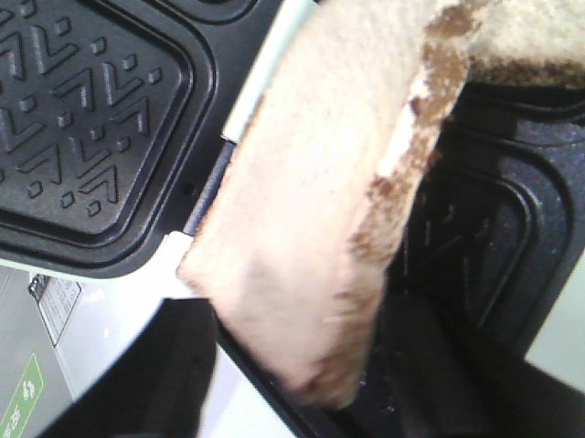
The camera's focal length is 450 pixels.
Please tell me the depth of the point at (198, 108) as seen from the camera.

Close to 21.3 centimetres.

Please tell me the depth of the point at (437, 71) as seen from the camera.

Close to 11.1 centimetres.

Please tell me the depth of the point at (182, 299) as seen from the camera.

Close to 11.0 centimetres.

